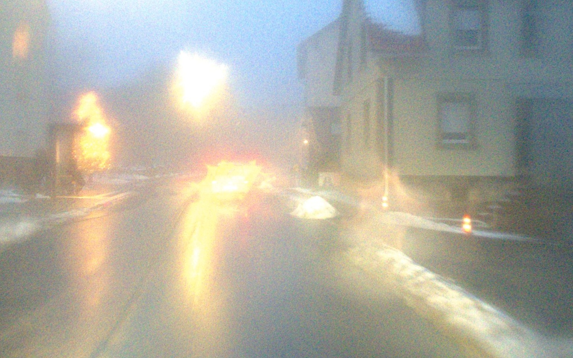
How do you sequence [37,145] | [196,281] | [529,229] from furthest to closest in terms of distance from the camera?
1. [37,145]
2. [529,229]
3. [196,281]

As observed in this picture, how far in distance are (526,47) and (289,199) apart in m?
9.77

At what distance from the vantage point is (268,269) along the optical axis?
29.2 ft

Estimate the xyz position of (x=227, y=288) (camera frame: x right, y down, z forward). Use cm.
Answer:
(-72, 126, 778)

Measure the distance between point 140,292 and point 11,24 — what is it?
2067cm

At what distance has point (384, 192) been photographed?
1756cm

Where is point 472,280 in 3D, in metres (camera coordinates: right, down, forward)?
(2.22, 1.15, 7.75)

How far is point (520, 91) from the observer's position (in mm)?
19114

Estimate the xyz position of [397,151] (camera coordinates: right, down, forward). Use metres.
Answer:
(3.35, -0.78, 19.55)

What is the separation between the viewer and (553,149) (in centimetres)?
1838

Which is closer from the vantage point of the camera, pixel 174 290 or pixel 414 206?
pixel 174 290

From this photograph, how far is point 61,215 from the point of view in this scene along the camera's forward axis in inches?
704

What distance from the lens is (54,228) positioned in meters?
14.3

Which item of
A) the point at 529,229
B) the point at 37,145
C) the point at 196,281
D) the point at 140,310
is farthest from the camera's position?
the point at 37,145

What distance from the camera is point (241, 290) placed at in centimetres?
765

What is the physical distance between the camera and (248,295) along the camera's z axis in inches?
291

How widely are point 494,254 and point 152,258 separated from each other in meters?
5.63

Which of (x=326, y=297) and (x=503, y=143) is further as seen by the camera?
(x=503, y=143)

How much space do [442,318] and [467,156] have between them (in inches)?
556

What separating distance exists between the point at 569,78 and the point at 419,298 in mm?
15162

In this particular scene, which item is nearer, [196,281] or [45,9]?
[196,281]

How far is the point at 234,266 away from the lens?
9462 millimetres

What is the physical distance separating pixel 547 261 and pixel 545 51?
35.1 feet
